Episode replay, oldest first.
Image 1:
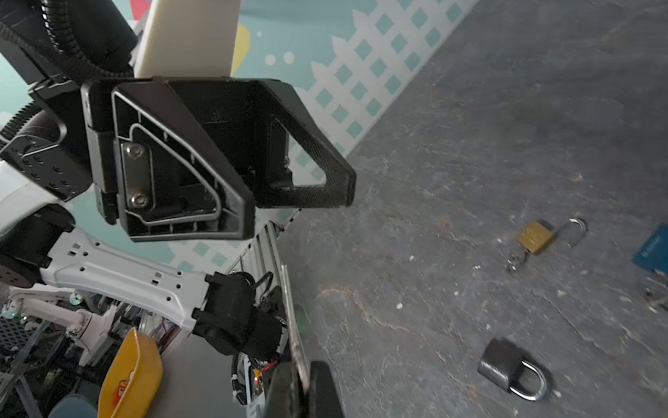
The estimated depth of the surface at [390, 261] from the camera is 486 mm.
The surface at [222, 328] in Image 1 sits 446 mm from the camera.
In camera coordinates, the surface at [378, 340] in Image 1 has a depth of 434 mm.
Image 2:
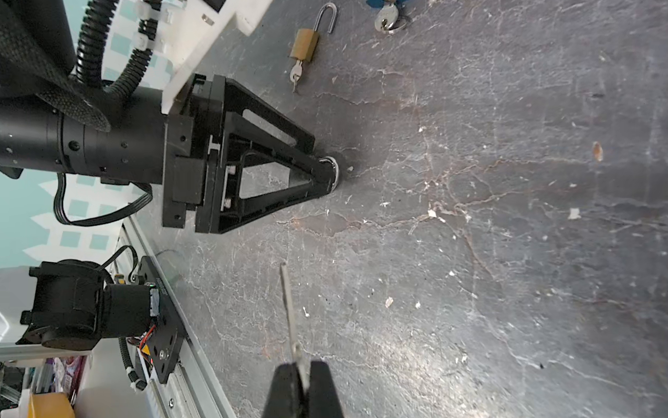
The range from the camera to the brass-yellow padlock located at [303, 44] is 301 mm.
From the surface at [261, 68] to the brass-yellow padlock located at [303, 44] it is 87 mm.
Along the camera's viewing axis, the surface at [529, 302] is 164 mm out.
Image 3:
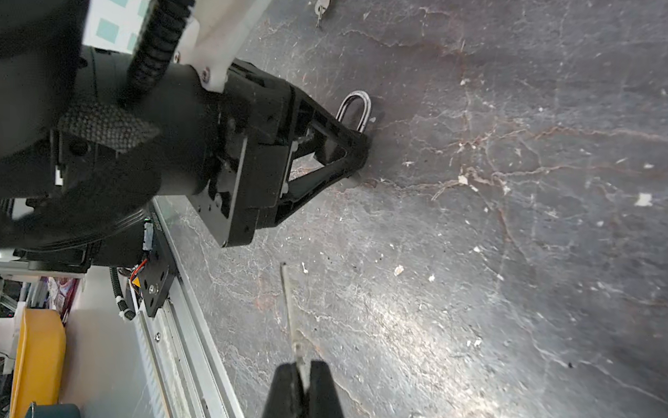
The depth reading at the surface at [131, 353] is 440 mm.
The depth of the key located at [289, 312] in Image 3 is 199 mm.
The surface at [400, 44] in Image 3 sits 218 mm from the camera.
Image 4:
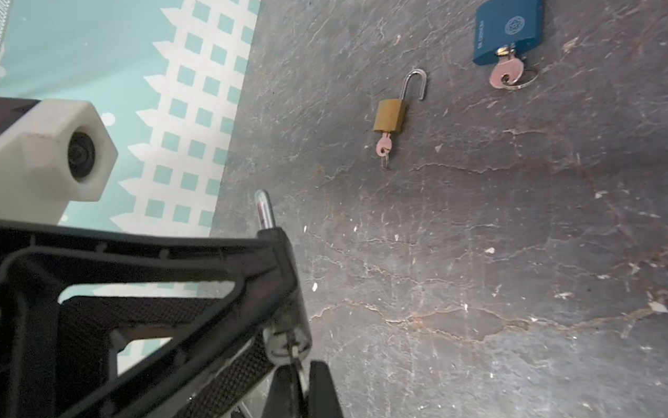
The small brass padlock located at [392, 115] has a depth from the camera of 283 mm.
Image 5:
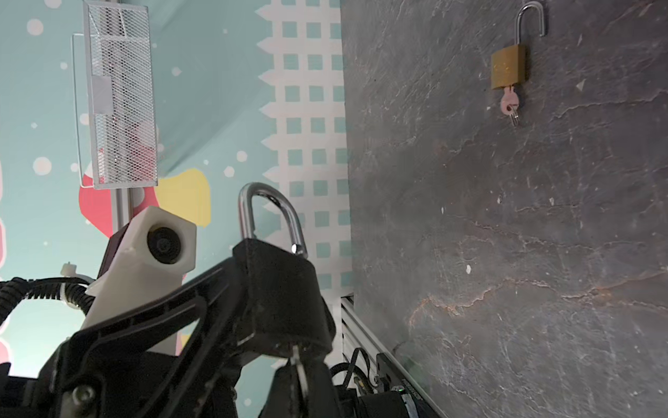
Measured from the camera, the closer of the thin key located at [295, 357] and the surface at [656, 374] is the thin key located at [295, 357].
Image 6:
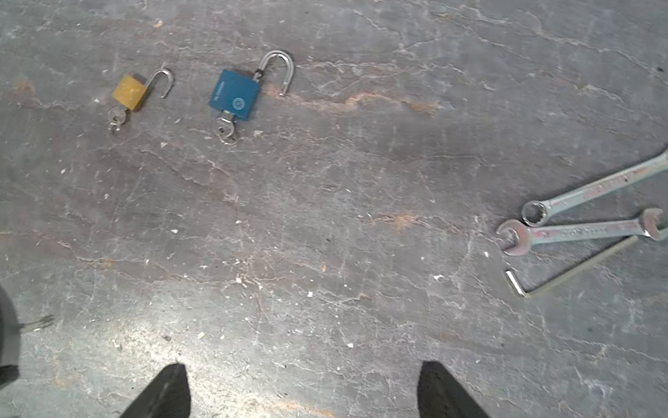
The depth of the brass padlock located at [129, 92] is 306 mm.
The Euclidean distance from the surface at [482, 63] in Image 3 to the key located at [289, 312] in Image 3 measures 158 mm.
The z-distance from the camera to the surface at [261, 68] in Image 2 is 370 mm.
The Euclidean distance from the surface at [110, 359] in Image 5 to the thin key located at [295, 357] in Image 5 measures 67 mm.
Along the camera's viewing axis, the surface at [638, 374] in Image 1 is 271 mm out.
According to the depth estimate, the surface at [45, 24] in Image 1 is 171 mm from the camera.
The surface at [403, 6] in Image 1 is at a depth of 704 mm.
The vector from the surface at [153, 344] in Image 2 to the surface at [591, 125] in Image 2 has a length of 485 mm.
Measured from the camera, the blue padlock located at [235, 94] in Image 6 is 308 mm away.
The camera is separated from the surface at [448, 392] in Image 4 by 221 mm.
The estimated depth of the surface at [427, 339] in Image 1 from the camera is 393 mm.
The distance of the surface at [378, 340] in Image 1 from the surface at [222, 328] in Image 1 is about 194 mm.
